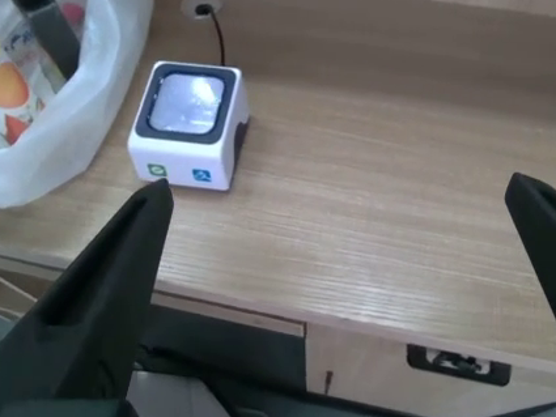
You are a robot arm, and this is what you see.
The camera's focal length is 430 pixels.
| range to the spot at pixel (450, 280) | 381mm |
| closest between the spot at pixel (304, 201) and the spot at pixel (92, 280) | the spot at pixel (92, 280) |
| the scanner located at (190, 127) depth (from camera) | 400mm |
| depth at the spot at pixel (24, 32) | 533mm |
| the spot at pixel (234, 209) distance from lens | 416mm |
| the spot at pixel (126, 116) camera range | 481mm |
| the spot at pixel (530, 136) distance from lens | 462mm |
